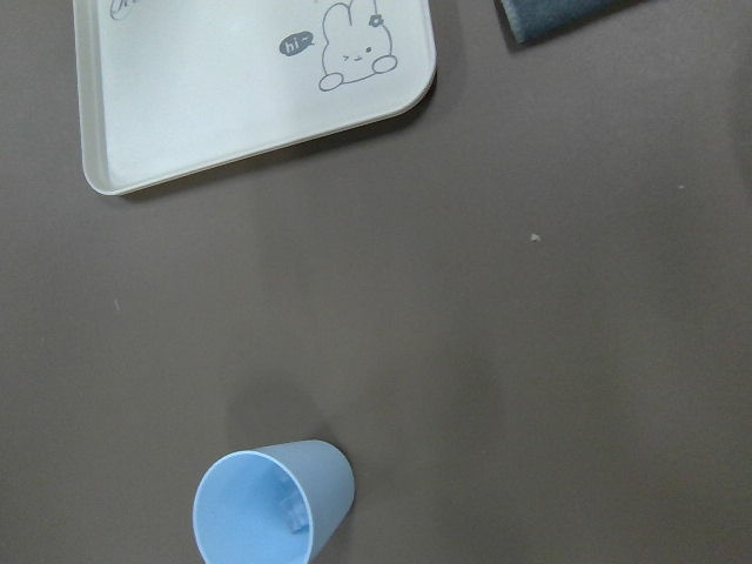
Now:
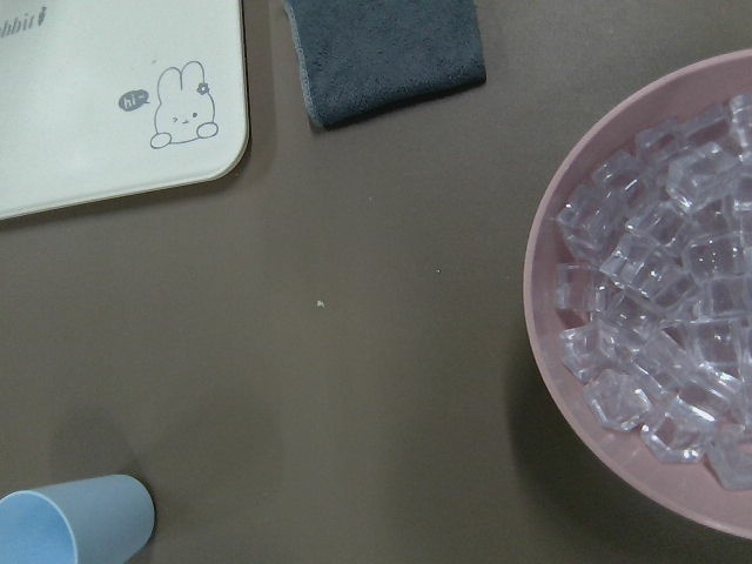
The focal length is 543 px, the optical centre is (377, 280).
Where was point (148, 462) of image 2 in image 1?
[341, 425]
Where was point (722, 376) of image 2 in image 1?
out of view
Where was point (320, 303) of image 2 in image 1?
[534, 237]
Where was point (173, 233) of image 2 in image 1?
[352, 178]
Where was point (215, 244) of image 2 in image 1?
[402, 186]
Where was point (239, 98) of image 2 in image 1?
[419, 25]
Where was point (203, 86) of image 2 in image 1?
[376, 18]
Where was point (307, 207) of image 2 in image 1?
[509, 133]
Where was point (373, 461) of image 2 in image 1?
[615, 408]
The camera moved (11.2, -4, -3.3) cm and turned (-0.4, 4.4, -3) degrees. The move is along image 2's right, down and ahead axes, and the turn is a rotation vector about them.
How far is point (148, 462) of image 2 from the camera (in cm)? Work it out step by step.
Same point in image 1: (341, 425)
Lens distortion: small
With the camera's turn undone = (341, 425) rotated by (0.4, -4.4, 3) degrees = (291, 419)
Disparity in x = 291 - 148 = 143 px
Pixels from centre = 291 - 377 = -86 px
Depth = (focal length * move right - pixels from centre * move ahead) / disparity = (543 * 11.2 - (-86) * (-3.3)) / 143 = (6081.6 - 283.8) / 143 = 5797.8 / 143 = 40.5 cm
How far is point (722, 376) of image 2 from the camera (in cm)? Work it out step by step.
Same point in image 1: out of view, so can't triangulate
Depth: about 26.0 cm
